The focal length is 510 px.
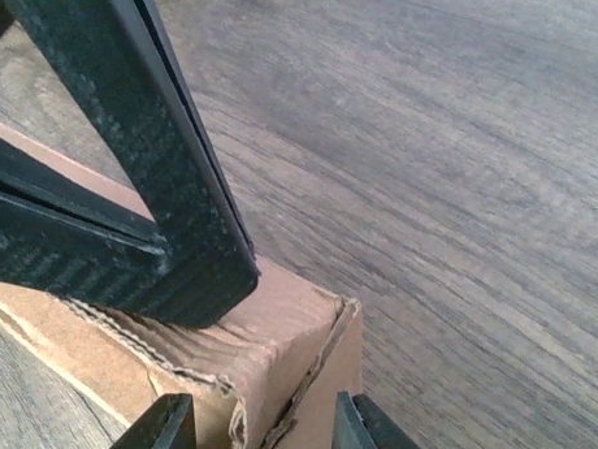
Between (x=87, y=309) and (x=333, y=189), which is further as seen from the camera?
(x=333, y=189)

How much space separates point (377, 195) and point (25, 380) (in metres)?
0.180

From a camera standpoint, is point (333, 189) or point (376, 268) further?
point (333, 189)

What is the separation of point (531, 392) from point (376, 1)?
0.854 ft

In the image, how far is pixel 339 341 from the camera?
0.378 feet

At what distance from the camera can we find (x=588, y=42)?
11.52 inches

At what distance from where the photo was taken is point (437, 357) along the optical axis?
0.197 metres

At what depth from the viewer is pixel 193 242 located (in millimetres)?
77

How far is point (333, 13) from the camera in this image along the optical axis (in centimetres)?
34.0

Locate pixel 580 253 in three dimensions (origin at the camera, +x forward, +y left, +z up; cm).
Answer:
(21.7, -11.5, -1.2)

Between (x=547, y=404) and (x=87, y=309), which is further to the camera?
(x=547, y=404)

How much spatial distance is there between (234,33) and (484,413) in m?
0.273

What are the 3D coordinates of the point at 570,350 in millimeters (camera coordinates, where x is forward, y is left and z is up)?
(194, -100, -47)

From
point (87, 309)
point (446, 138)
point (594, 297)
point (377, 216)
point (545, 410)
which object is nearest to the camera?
point (87, 309)

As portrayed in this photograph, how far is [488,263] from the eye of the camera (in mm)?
219

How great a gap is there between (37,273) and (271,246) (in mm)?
166

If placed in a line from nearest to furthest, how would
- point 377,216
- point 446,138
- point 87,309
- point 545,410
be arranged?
point 87,309 → point 545,410 → point 377,216 → point 446,138

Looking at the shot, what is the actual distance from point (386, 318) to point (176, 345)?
0.424 ft

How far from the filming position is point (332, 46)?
0.320 metres

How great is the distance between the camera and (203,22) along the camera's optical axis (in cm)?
35.3

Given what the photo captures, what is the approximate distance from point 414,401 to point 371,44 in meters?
0.215

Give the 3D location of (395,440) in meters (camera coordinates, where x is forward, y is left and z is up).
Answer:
(0.073, -0.014, -0.031)

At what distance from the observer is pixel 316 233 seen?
238 mm
